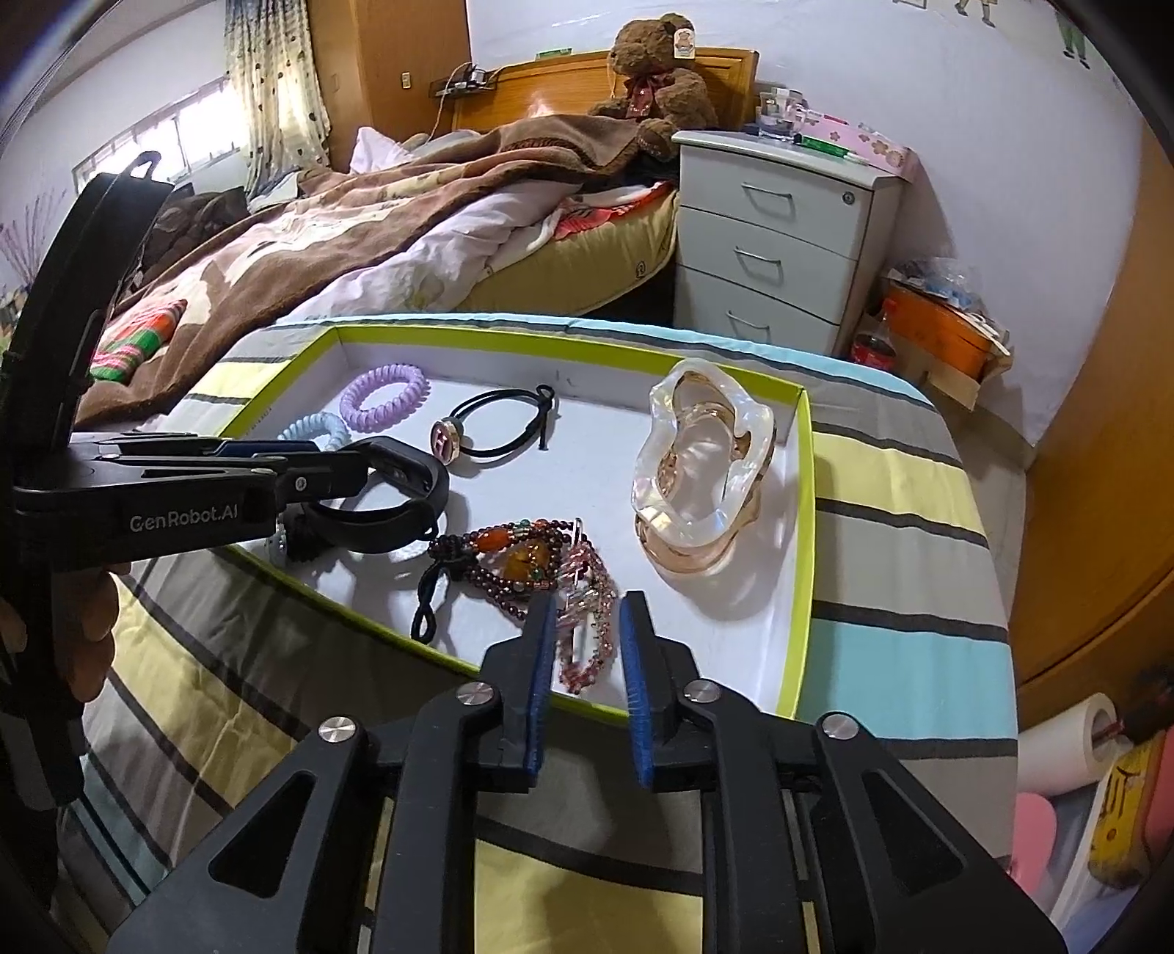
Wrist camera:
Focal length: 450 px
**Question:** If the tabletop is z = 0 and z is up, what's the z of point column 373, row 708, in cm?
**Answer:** It's 0.0 cm up.

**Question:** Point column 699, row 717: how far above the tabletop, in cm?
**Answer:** It's 6.3 cm up.

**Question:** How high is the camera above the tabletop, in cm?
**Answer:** It's 14.5 cm up.

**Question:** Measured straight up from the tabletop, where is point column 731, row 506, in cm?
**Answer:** Its height is 3.2 cm.

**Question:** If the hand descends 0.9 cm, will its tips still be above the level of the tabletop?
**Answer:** yes

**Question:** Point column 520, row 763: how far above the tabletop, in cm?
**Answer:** Its height is 6.8 cm.

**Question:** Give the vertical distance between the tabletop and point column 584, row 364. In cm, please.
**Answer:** Its height is 1.9 cm.

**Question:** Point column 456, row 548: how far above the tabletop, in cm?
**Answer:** Its height is 1.6 cm.

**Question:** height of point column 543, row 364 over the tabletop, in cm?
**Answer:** Its height is 1.6 cm.

